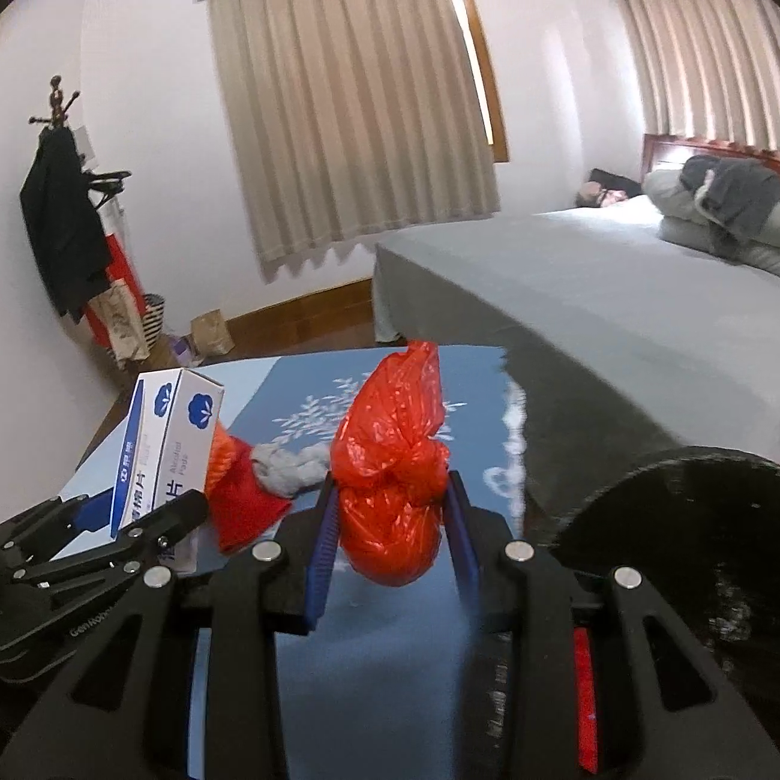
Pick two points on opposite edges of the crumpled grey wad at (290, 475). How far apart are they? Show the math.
Real size ≈ 4.1 cm
Edges: (290, 450), (290, 498)
Apparent size = 498 - 450 = 48 px
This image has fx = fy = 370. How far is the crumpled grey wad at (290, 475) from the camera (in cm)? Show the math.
Distance from the camera = focal length · real size / apparent size = 370 · 4.1 / 48 = 31.6 cm
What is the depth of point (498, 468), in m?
0.305
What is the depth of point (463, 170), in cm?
194.5
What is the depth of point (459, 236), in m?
1.328
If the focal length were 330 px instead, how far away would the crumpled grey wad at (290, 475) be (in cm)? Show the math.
Distance from the camera = focal length · real size / apparent size = 330 · 4.1 / 48 = 28.2 cm
